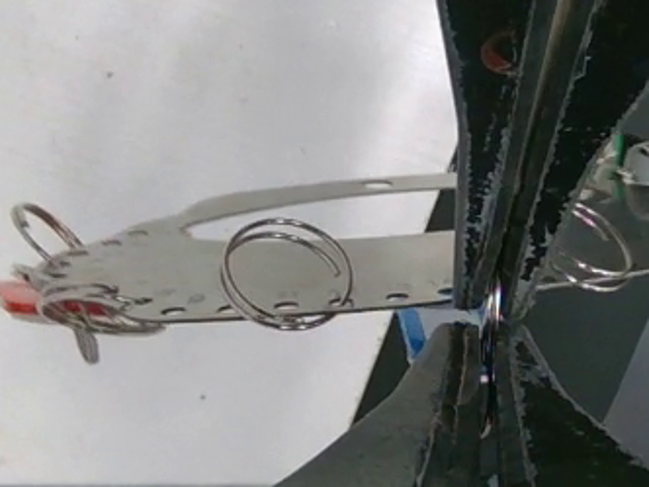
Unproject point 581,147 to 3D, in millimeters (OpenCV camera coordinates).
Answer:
(34, -13, 110)

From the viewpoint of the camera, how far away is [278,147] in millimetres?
372

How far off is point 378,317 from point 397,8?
0.138m

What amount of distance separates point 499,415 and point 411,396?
0.012 m

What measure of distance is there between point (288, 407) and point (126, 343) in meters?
0.076

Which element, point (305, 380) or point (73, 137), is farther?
point (305, 380)

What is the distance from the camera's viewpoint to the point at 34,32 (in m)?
0.353

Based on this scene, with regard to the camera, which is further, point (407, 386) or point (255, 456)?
point (255, 456)

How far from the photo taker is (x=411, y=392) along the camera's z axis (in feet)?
0.356

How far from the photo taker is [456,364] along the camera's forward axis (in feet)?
0.384

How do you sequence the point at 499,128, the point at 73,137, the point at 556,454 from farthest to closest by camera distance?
the point at 73,137 → the point at 499,128 → the point at 556,454

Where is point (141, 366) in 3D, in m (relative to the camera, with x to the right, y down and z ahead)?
(-0.076, 0.053, 0.390)

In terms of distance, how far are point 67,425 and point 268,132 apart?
153 millimetres

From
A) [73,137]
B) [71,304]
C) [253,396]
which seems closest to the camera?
[71,304]

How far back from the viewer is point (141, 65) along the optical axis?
359 mm

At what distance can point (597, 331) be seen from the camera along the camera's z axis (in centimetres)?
40.9

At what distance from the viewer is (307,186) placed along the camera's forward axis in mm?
378

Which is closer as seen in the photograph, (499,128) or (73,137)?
(499,128)

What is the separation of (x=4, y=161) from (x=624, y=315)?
0.285 m

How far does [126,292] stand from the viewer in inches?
6.24

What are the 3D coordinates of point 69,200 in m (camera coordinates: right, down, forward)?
(-0.100, -0.018, 0.370)

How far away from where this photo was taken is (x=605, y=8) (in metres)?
0.093
